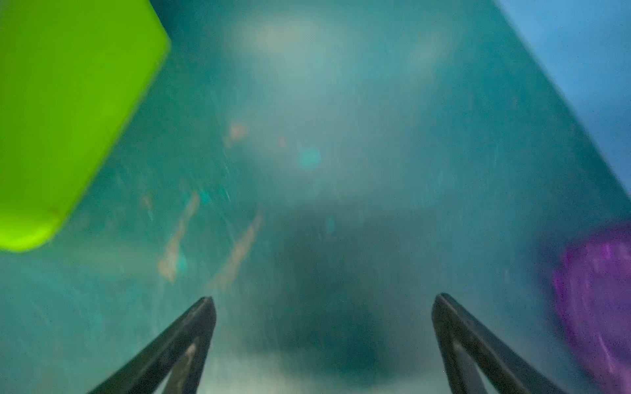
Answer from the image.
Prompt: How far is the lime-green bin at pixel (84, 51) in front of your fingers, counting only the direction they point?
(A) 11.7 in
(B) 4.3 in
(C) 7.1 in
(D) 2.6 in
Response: (B)

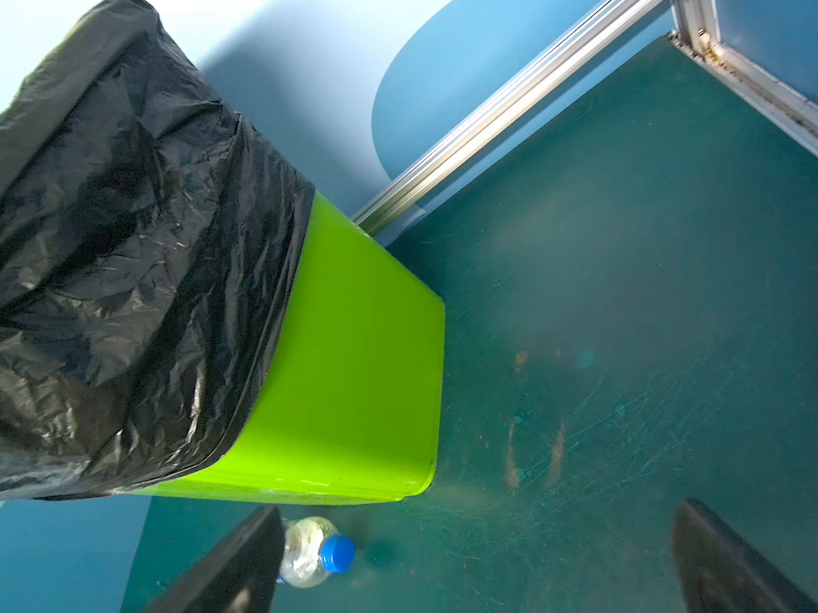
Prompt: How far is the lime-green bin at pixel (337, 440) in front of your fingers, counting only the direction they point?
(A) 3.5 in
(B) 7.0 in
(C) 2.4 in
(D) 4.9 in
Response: (B)

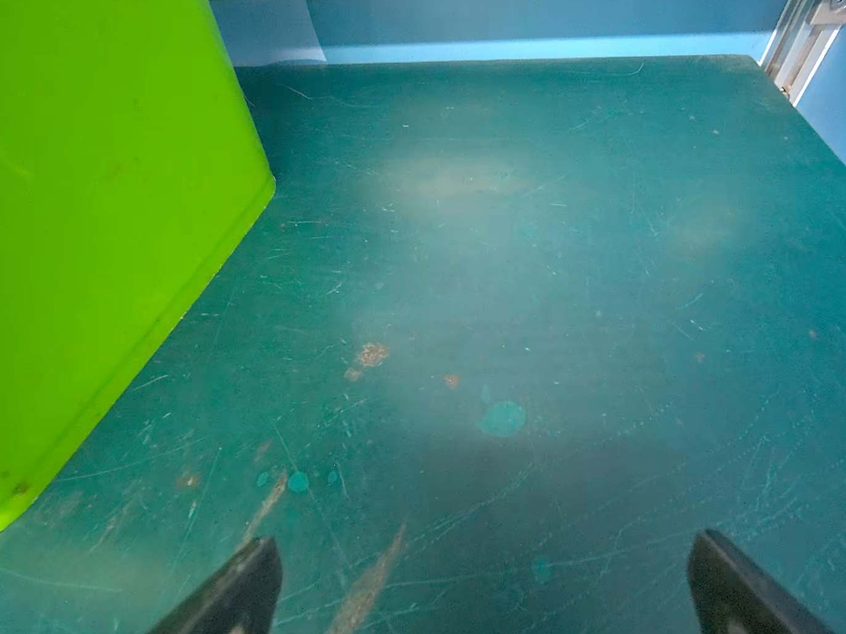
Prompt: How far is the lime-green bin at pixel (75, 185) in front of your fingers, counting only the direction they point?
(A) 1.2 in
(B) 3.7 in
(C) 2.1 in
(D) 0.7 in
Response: (B)

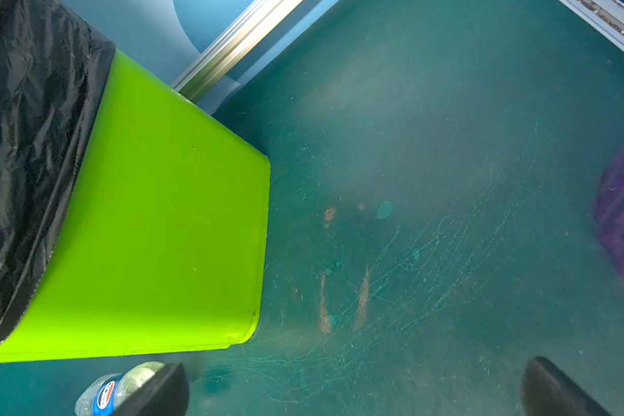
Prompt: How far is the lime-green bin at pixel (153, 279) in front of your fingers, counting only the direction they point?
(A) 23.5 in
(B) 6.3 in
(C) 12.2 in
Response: (B)

